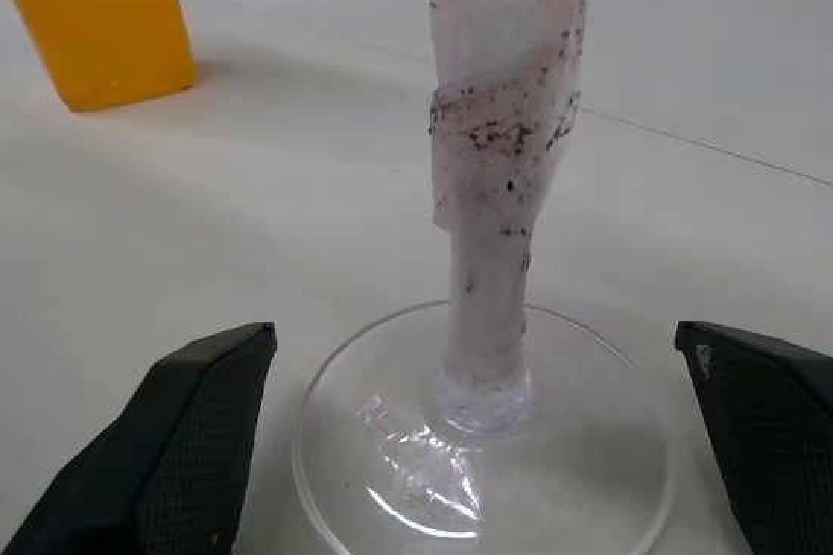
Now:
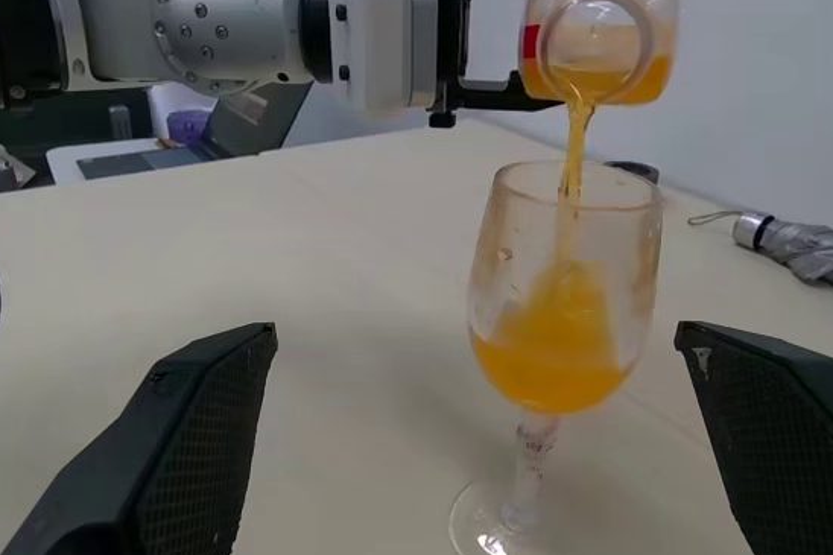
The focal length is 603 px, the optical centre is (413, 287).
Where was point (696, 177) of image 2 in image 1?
out of view
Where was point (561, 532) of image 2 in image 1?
[599, 397]
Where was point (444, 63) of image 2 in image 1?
out of view
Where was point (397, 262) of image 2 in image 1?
[229, 15]
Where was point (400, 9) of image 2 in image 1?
out of view
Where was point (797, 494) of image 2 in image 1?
on the gripper
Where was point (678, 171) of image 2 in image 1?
out of view
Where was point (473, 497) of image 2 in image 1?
[374, 354]
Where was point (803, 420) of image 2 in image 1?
on the gripper
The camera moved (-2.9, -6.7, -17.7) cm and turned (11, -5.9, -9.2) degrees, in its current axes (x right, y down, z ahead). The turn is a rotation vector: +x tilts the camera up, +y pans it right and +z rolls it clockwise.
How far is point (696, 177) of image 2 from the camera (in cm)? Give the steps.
Same point in image 1: out of view, so can't triangulate
Depth ≈ 68.8 cm
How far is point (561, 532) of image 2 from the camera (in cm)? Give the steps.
Same point in image 1: (599, 397)
Lens distortion: small
Corrected for the turn = (599, 397) rotated by (-11, 5.9, 9.2) degrees = (651, 566)
Disparity in x = 651 - 561 = 90 px
Pixels from centre = 651 - 413 = 238 px
Depth = (focal length * move right - pixels from centre * move ahead) / disparity = (603 * (-2.9) - 238 * (-17.7)) / 90 = (-1748.7 - (-4212.6)) / 90 = 2463.9 / 90 = 27.4 cm
